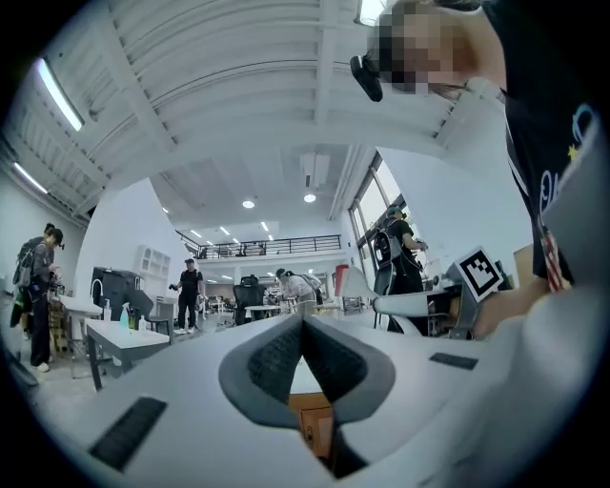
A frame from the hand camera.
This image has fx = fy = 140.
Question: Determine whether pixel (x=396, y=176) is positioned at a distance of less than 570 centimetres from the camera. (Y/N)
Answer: Y

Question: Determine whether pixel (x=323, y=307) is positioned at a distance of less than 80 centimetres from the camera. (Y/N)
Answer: N

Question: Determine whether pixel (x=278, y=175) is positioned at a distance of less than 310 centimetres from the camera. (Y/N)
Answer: N

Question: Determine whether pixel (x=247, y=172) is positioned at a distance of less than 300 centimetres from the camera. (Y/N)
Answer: N

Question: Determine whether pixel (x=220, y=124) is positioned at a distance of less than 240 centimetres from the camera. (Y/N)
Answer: Y

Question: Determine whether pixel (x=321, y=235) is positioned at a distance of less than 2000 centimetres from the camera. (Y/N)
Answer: Y

